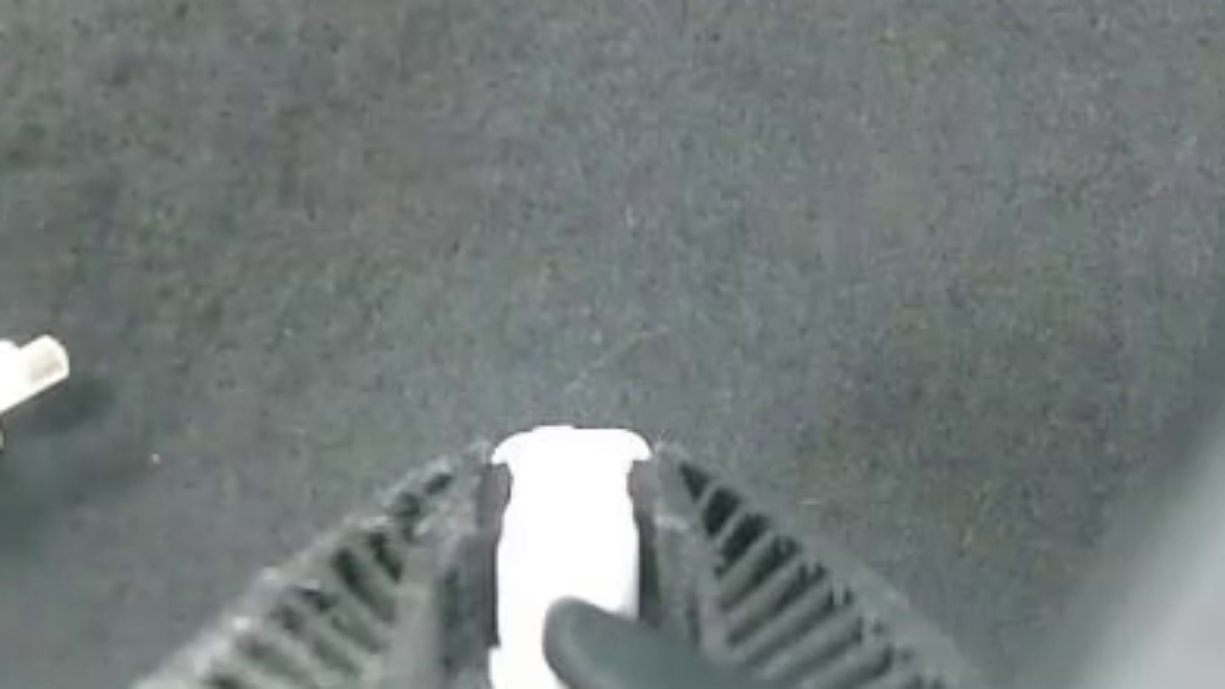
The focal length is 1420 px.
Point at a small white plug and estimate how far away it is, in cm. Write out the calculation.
Pixel: (571, 521)
Edges: (497, 569), (641, 571)
Span in pixels = √((641 − 497)² + (571 − 569)²) = 144 px
Physical span ≈ 1.2 cm
Distance from the camera = focal length × physical span / span in pixels = 1420 × 1.2 / 144 = 11.8 cm
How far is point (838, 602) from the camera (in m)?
0.10
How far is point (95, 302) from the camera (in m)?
0.20
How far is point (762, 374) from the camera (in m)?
0.20
